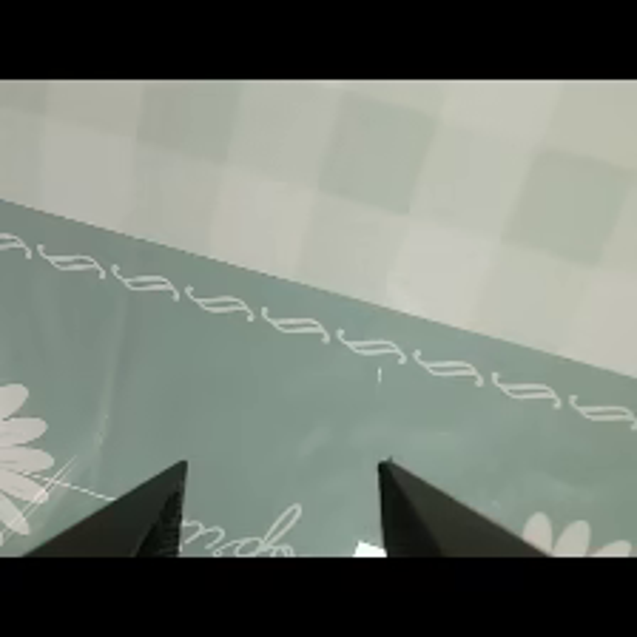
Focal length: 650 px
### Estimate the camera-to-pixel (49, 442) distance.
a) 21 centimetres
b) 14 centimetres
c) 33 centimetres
c)

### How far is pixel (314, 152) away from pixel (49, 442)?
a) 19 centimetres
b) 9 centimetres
a)

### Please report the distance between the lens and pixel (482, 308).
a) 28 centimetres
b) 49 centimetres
a)

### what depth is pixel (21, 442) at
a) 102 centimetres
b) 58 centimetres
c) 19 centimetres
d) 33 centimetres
d)

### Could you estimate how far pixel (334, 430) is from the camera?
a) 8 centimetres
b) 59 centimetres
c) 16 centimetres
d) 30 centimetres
d)

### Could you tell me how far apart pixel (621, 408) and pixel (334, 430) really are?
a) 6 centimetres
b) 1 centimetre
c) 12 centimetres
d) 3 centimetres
c)

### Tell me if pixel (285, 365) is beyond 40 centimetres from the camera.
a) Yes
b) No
b)

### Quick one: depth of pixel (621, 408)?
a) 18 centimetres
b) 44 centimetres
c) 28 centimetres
c)

